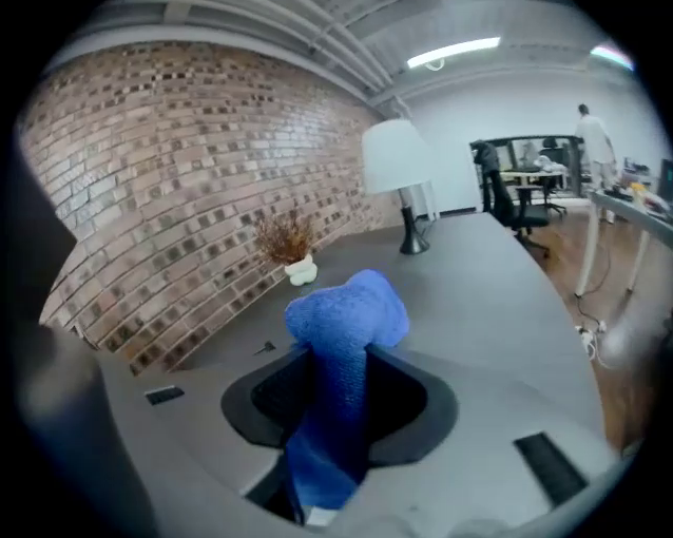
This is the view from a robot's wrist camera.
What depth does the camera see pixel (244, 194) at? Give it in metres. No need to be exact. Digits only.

0.63

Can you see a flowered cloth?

no

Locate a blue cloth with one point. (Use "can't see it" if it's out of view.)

(352, 310)

